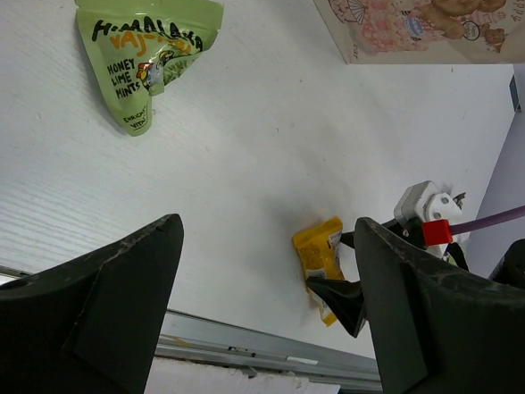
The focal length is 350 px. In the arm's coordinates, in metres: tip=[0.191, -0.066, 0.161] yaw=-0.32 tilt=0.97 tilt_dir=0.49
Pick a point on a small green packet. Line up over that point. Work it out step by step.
Small green packet: at (143, 54)
Going straight down, the gripper lands at: (128, 171)
Gap right in the image ≈ 0.002 m
Gap up in the image ≈ 0.076 m
Image right, in the arm's axes = (cos(yaw), sin(yaw)) = (cos(-0.32), sin(-0.32)) = (0.949, -0.315)
Image up, in the arm's axes = (-sin(yaw), cos(yaw)) = (0.315, 0.949)
Move = gap right × image right + gap up × image up = 0.002 × (0.949, -0.315) + 0.076 × (0.315, 0.949) = (0.026, 0.071) m
Target = tip + move = (0.191, -0.066) + (0.026, 0.071) = (0.217, 0.005) m
Distance to move = √(0.026² + 0.071²) = 0.076 m
Lined up before moving (within 0.02 m)? 0.076 ≥ 0.02, so no
